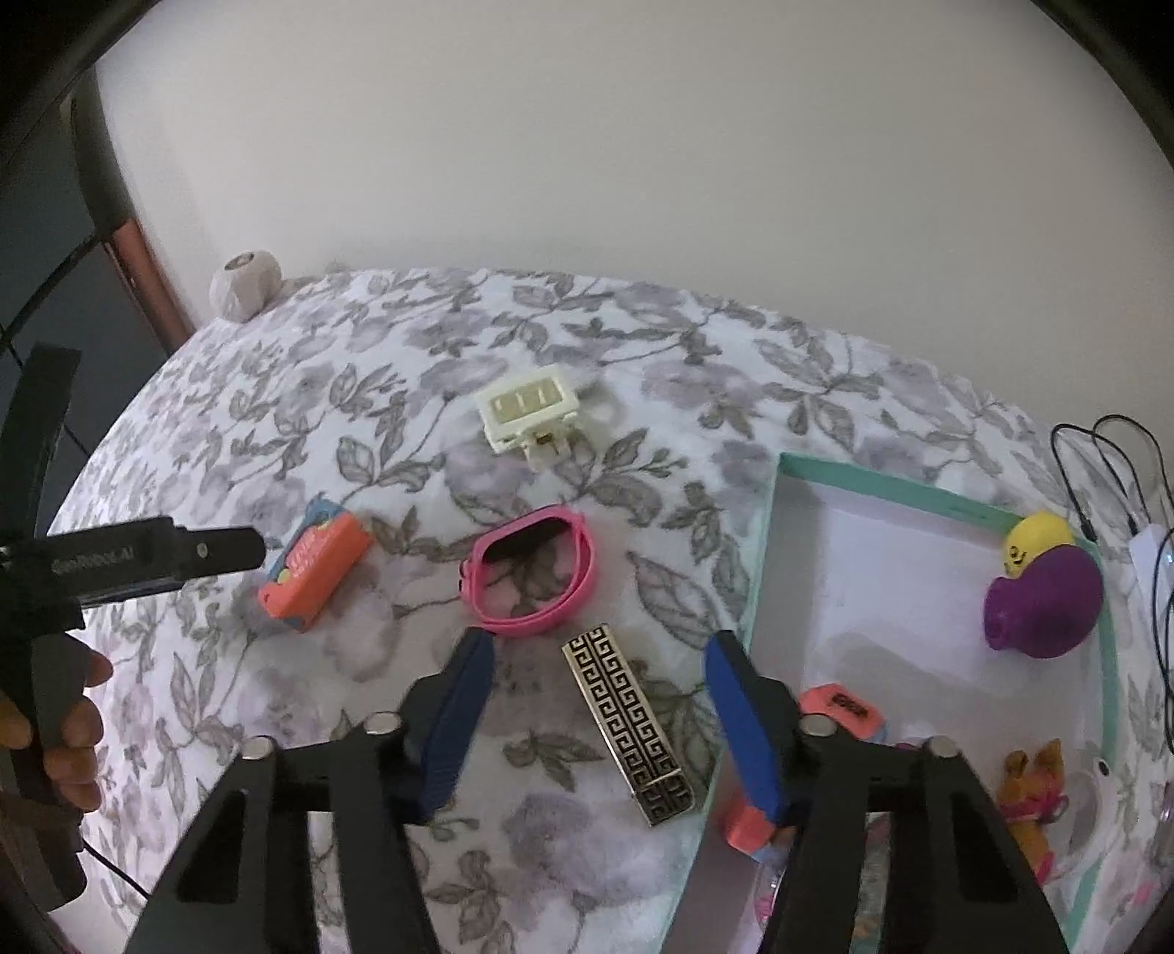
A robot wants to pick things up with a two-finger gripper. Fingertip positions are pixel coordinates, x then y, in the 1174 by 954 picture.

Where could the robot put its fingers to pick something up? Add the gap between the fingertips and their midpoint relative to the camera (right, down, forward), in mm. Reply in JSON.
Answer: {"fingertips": [[577, 750], [678, 702]], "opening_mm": 42, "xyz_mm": [12, 78, 156]}

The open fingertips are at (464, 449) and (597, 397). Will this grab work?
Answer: Yes

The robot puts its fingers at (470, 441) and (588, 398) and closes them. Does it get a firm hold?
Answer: Yes

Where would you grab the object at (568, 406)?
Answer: [[474, 454], [593, 404]]

